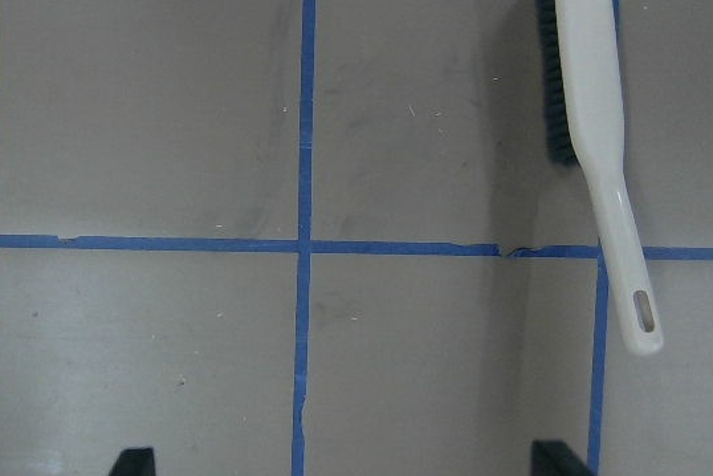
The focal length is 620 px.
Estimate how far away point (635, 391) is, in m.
0.495
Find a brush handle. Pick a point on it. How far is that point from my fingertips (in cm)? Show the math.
Where the fingertips would meet: pixel (339, 458), depth ≈ 16.0 cm
Brush handle: pixel (632, 297), depth ≈ 40.4 cm
Ahead = object depth − fingertip depth = 40.4 − 16.0 = 24.4 cm
Right of the fingertips ≈ 21.2 cm
Down from the fingertips ≈ -1.8 cm
Total distance = √(ahead² + right² + down²) = √(24.4² + 21.2² + (-1.8)²) = 32.4 cm
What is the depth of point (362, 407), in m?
0.489
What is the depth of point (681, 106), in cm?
48.4
